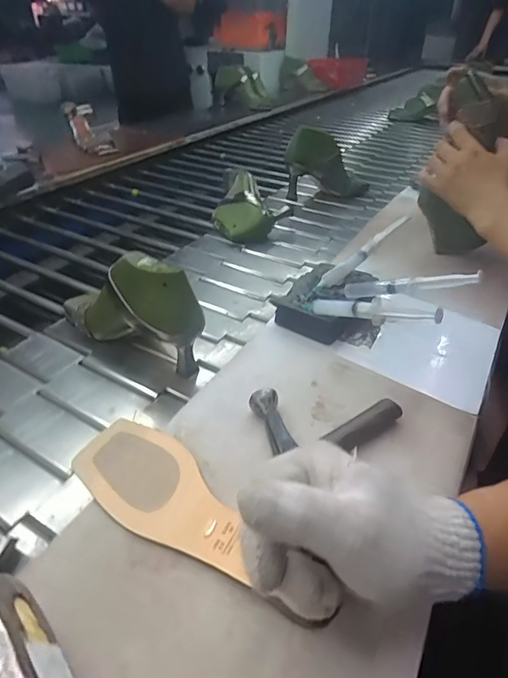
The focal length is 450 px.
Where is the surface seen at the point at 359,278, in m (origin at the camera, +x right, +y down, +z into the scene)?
(0.136, -0.078, 0.585)

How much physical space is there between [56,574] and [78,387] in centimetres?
26.4

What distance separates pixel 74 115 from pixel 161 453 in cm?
114.3

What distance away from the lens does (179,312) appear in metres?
0.50

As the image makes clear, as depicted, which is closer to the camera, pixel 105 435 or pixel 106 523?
pixel 106 523

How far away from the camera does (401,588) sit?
22.2 cm

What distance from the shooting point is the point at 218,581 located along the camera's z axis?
0.31 metres

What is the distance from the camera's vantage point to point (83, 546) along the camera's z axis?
32.9cm

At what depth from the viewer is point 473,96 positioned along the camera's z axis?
62.7cm

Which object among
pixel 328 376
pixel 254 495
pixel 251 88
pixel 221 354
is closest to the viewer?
pixel 254 495

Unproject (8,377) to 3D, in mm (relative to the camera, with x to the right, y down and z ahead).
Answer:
(-301, 47, 554)

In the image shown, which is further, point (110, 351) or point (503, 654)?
point (110, 351)

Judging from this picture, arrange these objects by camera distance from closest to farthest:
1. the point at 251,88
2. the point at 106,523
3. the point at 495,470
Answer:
the point at 106,523 < the point at 495,470 < the point at 251,88

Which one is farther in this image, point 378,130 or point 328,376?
point 378,130

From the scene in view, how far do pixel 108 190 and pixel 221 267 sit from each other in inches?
20.22

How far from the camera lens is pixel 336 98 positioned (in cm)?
215.2

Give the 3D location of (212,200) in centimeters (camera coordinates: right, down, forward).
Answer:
(-9.4, -31.5, 103.1)

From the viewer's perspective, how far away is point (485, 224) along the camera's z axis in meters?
0.59

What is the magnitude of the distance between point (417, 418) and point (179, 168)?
105.9 cm

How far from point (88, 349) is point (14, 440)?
0.16 m

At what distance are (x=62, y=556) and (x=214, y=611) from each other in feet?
0.38

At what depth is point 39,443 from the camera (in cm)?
47.5

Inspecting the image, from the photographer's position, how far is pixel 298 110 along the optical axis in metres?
1.90
